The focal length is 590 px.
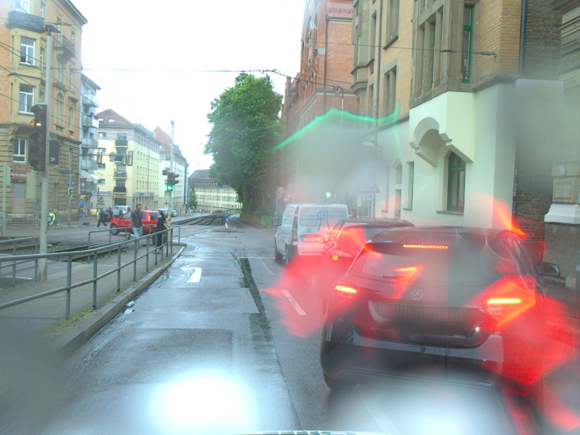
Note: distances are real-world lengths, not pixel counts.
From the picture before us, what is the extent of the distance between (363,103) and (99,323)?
83.3 feet

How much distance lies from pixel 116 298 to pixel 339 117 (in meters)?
45.1

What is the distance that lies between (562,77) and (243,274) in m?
8.48

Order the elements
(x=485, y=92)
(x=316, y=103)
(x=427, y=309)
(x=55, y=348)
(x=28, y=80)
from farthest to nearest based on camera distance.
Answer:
(x=316, y=103) → (x=28, y=80) → (x=485, y=92) → (x=55, y=348) → (x=427, y=309)

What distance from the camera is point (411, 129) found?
19626mm

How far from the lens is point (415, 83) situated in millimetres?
19457

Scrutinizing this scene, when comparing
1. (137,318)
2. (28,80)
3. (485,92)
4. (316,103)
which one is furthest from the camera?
(316,103)

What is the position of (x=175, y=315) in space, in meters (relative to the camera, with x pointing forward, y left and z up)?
(8.88, 1.74, -1.41)

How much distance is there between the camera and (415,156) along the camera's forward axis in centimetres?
2197

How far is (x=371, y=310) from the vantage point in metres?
4.58

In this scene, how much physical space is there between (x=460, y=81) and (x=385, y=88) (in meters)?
10.7

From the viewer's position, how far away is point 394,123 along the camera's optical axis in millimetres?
24753

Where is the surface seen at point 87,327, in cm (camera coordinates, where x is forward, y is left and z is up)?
(728, 253, -131)

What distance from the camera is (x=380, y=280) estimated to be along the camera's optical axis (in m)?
4.64

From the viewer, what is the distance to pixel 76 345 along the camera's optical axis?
6.45 meters

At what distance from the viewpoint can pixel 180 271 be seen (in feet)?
52.0

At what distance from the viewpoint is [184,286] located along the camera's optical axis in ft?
41.1

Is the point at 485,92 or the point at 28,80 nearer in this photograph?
the point at 485,92

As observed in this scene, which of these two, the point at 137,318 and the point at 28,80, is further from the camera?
the point at 28,80

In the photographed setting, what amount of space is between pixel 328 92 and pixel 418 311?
1967 inches

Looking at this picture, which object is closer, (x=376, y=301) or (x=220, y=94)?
(x=376, y=301)

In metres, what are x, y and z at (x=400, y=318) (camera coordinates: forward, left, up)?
(4.40, -0.83, -0.72)

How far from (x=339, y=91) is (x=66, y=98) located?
25766 mm
